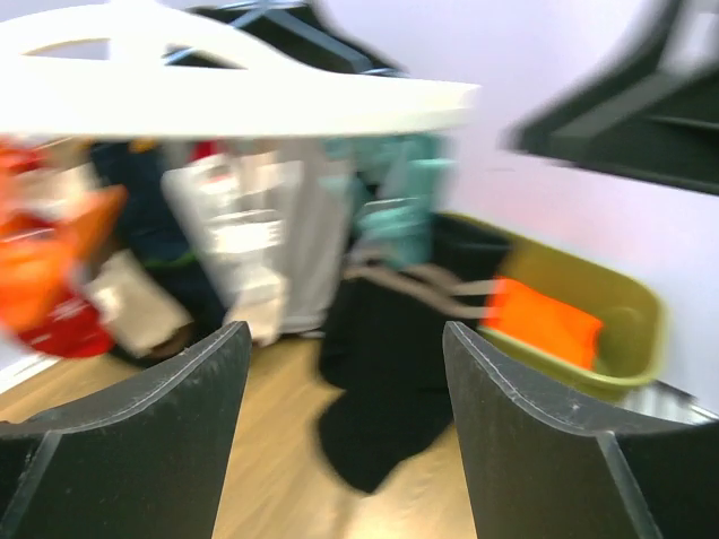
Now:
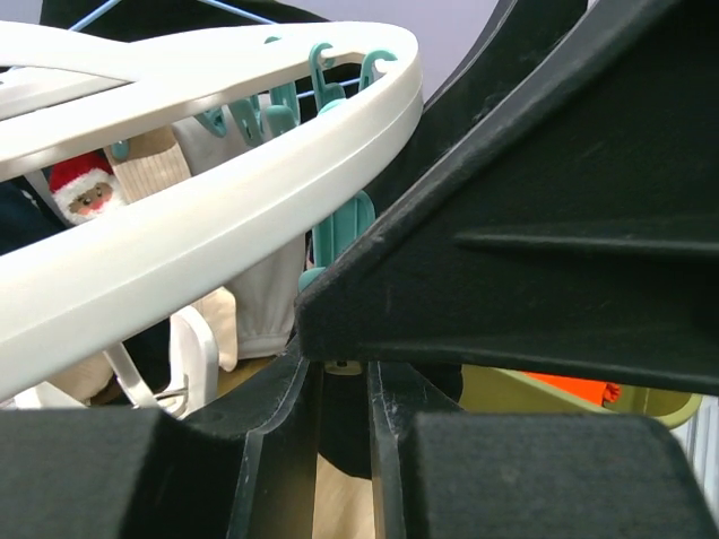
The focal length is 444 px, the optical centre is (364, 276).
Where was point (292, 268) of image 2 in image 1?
[328, 253]
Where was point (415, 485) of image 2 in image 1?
on the gripper
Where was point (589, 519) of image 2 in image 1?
on the gripper
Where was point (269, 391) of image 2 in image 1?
on the gripper
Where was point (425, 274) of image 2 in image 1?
moved
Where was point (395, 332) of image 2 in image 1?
moved
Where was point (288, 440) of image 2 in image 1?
on the gripper
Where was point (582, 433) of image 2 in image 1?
on the gripper
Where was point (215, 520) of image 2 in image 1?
on the gripper
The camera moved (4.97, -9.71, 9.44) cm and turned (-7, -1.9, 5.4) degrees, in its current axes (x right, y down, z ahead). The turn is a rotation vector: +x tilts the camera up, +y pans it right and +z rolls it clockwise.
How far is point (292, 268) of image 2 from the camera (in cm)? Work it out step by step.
Same point in image 1: (328, 253)
Lens distortion: small
Corrected for the turn = (328, 253) rotated by (7, 1.9, -5.4) degrees = (338, 201)
Parallax in y = 201 − 268 = -67 px
Pixels from centre = 201 − 276 = -75 px
Depth = (focal length × move down − pixels from centre × move ahead) / parallax = (444 × (-9.71) − (-75) × 9.44) / (-67) = (-4311.24 − (-708)) / (-67) = -3603.24 / (-67) = 53.8 cm
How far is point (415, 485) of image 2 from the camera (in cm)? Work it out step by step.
Same point in image 1: it moves with the camera, so can't triangulate
Depth by eye ≈ 3.5 cm
